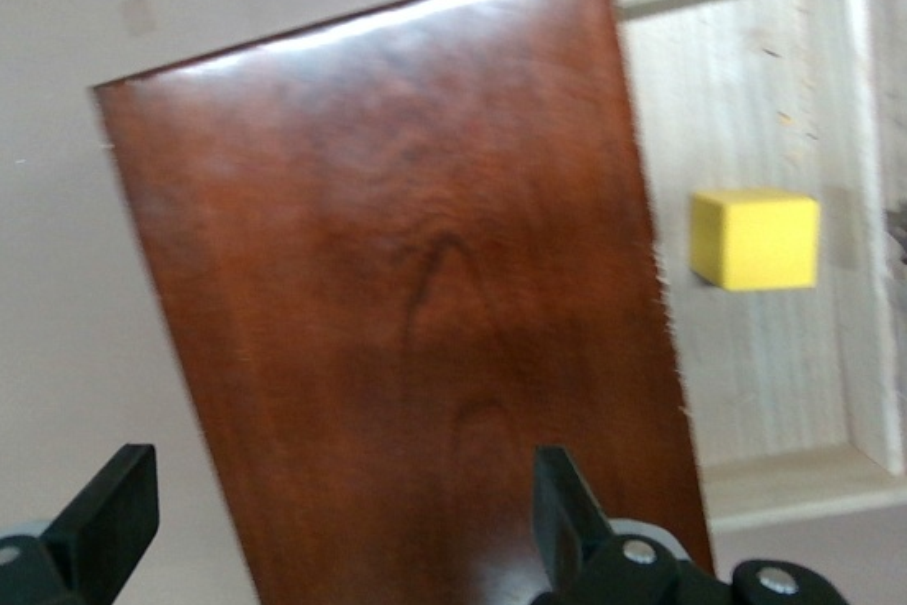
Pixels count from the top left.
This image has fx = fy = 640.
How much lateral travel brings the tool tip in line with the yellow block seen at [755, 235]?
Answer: Maybe 209 millimetres to the right.
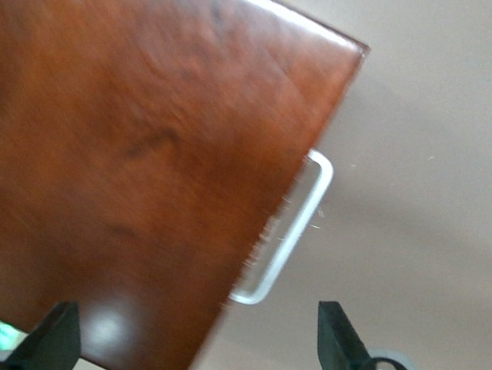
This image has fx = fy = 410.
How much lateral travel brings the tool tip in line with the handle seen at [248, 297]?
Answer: Maybe 42 millimetres to the right.
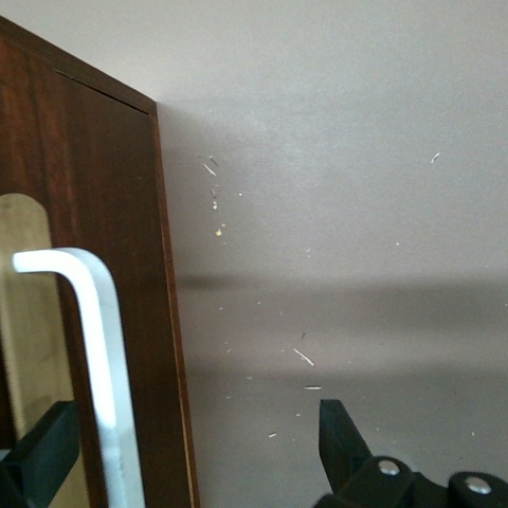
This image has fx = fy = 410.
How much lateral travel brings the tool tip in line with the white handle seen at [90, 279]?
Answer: Maybe 34 millimetres to the left.
